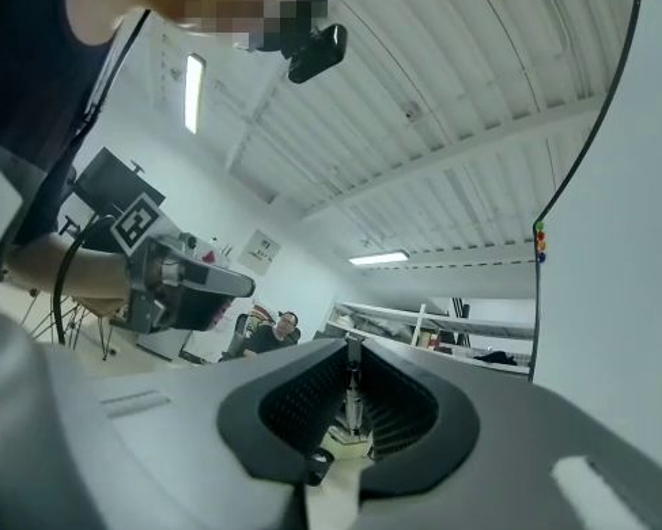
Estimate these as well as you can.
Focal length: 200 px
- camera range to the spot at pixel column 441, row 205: 1.97 m
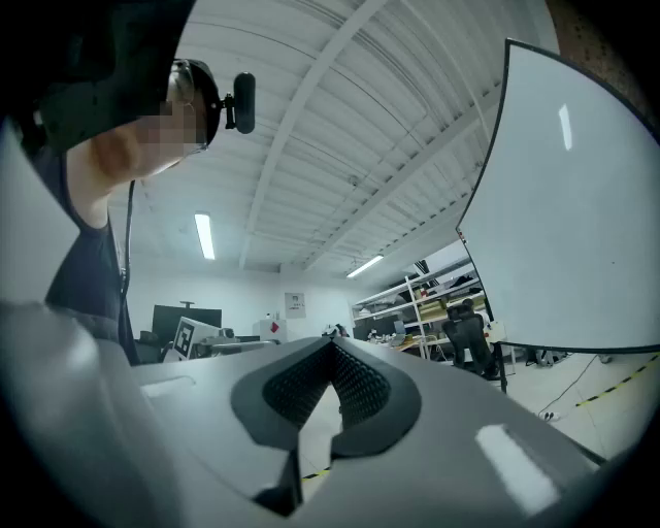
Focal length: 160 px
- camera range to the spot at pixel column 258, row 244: 2.82 m
